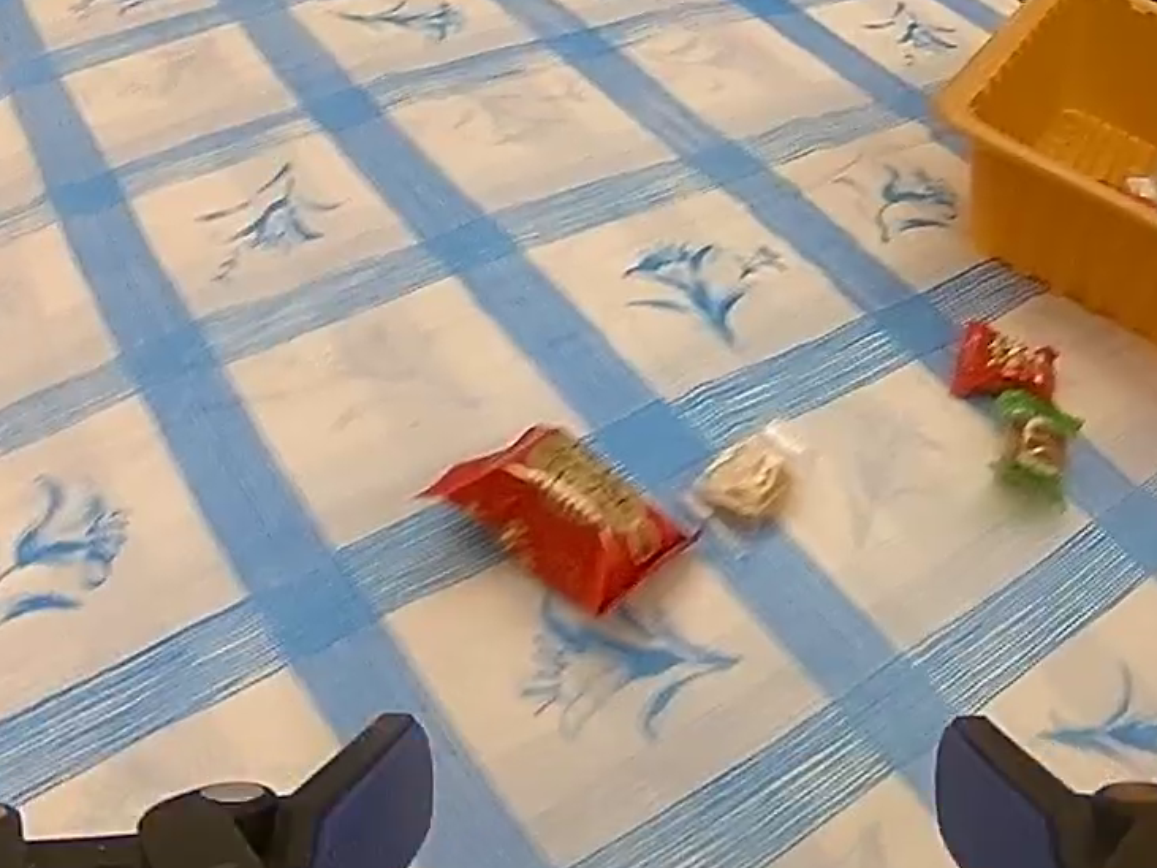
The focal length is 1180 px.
Suppose the image were accidentally flipped left-to-right. On which side of centre would the orange tray at (1089, 86) then be, left or right? -> Left
Would the orange tray at (1089, 86) be on the left or right hand side of a person looking over the camera's shoulder? -> Right
